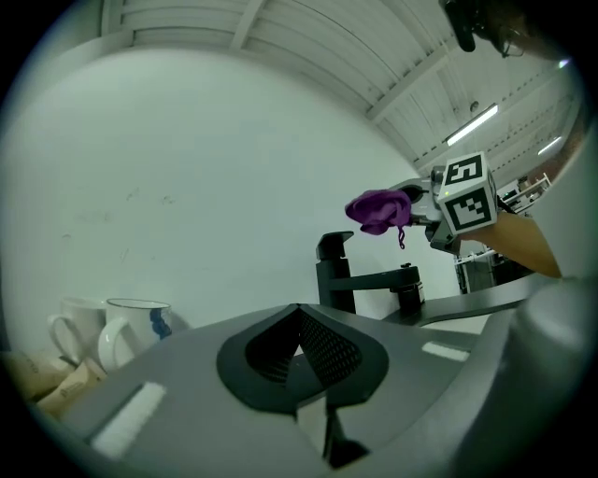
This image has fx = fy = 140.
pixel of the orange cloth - Can't see any orange cloth
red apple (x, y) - No red apple in view
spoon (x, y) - Spoon not found
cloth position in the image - (378,210)
